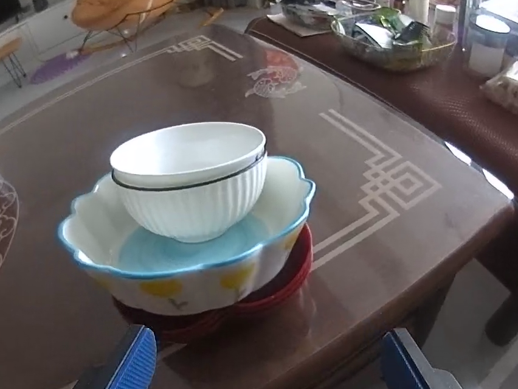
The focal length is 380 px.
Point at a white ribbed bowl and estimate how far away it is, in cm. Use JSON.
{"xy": [200, 212], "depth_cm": 23.6}
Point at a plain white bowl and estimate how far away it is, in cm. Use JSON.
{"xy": [183, 154], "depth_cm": 28.9}
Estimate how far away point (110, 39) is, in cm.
196.5
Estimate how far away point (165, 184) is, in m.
0.219
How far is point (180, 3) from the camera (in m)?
2.379
